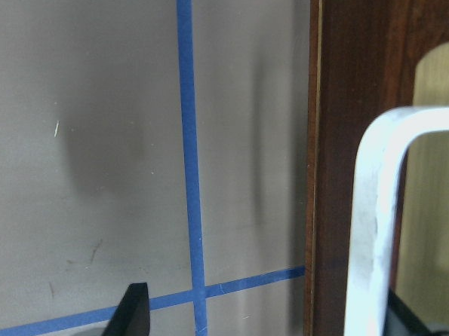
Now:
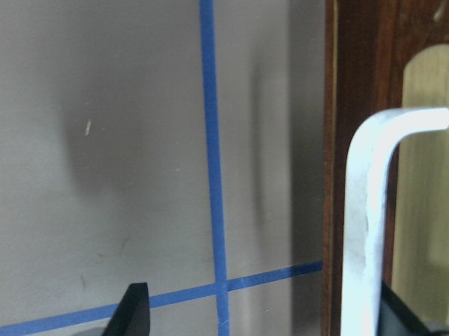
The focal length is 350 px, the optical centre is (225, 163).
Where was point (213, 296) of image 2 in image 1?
[191, 303]
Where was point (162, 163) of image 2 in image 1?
[136, 166]
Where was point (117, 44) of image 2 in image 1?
[86, 40]
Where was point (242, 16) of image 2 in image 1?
[221, 13]
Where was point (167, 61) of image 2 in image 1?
[141, 59]
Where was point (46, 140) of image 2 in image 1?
[10, 142]
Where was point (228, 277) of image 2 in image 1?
[206, 283]
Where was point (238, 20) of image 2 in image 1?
[217, 16]
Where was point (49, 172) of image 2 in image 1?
[14, 176]
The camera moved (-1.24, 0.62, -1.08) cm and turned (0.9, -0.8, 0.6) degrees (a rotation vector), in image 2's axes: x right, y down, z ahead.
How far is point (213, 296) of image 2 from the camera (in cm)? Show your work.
Match in image 1: (191, 303)
Lens distortion: small
Without the rotation = (191, 303) rotated by (-0.9, 0.8, -0.6) degrees = (197, 310)
Disparity in x = 197 - 213 = -16 px
Pixels from centre = 197 - 225 = -28 px
Depth = (focal length × move right - pixels from centre × move ahead) / disparity = (350 × (-1.24) - (-28) × (-1.08)) / (-16) = (-434 - 30.24) / (-16) = -464.24 / (-16) = 29.0 cm
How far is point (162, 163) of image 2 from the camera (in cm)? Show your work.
Match in image 1: (136, 166)
Lens distortion: small
Without the rotation = (136, 166) rotated by (-0.9, 0.8, -0.6) degrees = (141, 172)
Disparity in x = 141 - 162 = -21 px
Pixels from centre = 141 - 225 = -84 px
Depth = (focal length × move right - pixels from centre × move ahead) / disparity = (350 × (-1.24) - (-84) × (-1.08)) / (-21) = (-434 - 90.72) / (-21) = -524.72 / (-21) = 25.0 cm
